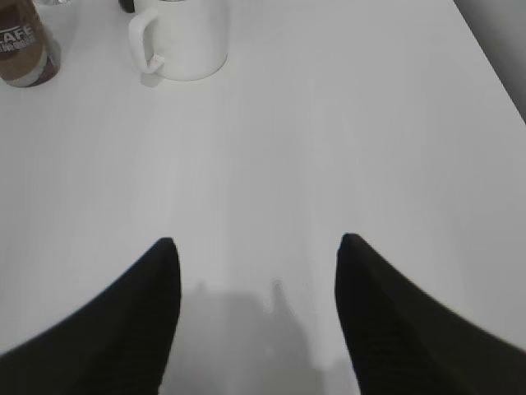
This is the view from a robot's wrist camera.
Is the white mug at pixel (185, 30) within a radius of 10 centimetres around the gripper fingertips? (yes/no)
No
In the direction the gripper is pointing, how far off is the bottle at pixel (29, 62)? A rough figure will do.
29 centimetres
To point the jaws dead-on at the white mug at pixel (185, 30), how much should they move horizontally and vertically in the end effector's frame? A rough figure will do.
Left 6 centimetres, up 5 centimetres
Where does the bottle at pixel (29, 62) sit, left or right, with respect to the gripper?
Left
